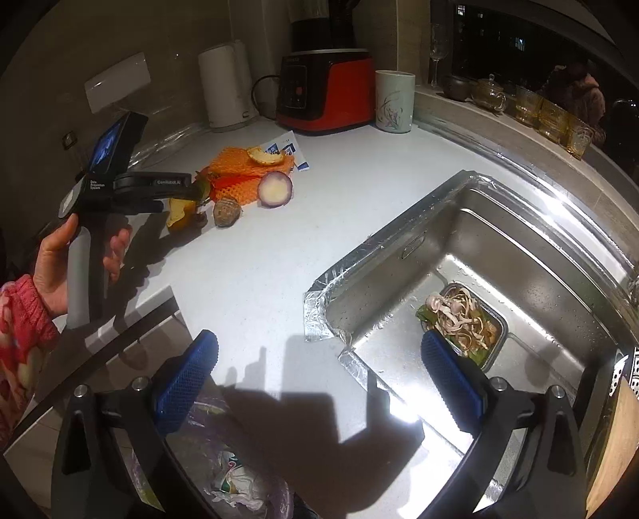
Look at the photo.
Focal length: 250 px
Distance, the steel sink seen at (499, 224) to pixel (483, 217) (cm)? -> 3.5 centimetres.
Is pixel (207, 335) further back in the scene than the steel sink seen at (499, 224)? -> No.
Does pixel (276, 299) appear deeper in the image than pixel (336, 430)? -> Yes.
